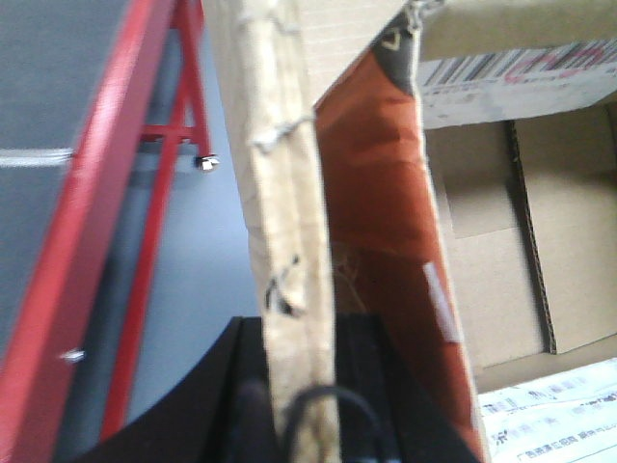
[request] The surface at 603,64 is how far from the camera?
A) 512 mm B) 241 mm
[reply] B
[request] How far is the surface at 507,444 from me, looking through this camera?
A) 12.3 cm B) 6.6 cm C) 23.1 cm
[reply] C
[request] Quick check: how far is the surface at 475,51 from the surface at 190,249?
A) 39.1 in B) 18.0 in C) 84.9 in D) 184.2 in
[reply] A
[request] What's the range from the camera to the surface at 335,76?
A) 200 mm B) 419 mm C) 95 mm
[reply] A
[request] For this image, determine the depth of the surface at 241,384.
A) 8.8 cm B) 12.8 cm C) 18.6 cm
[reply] A
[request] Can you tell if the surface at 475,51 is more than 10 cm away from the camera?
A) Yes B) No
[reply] A
